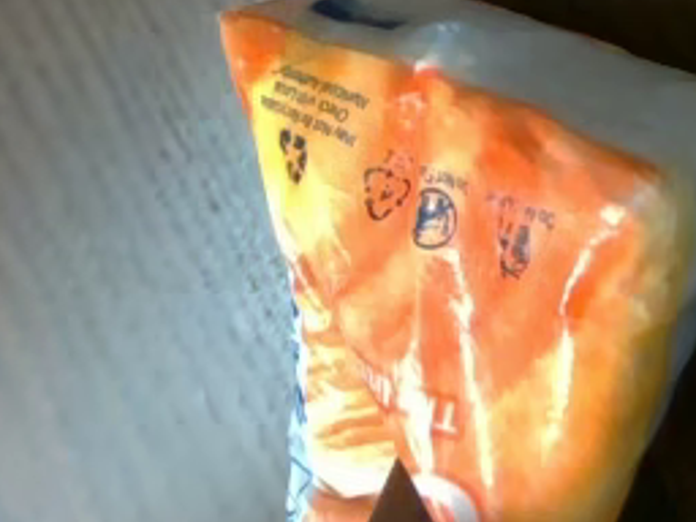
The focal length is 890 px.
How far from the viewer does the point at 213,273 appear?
13.5cm

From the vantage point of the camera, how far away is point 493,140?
68mm

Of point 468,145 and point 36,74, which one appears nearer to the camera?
point 468,145

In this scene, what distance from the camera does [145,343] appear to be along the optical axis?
0.481 ft

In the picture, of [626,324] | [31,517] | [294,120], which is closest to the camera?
[626,324]

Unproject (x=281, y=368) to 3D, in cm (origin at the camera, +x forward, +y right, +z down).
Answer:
(13.3, -0.9, 1.5)

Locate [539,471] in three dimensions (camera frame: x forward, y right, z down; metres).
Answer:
(0.069, 0.015, 0.016)

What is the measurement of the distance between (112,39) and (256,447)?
0.211 ft

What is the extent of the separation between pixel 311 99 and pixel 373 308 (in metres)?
0.020

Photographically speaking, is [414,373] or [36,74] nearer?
[414,373]

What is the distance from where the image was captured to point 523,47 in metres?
0.081

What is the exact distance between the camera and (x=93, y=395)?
0.156 meters

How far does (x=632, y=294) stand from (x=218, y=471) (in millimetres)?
97

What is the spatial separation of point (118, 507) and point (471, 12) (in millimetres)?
110

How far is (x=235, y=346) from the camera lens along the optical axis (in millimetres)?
137

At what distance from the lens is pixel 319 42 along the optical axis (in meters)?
0.083

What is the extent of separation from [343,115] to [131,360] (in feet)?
0.270

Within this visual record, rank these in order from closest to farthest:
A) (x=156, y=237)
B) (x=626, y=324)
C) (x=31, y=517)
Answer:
(x=626, y=324), (x=156, y=237), (x=31, y=517)

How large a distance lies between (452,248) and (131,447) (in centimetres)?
9.8

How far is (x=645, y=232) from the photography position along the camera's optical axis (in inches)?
2.42

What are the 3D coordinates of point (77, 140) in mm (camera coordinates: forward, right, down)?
(143, -41, -19)

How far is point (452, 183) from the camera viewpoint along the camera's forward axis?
0.071 m
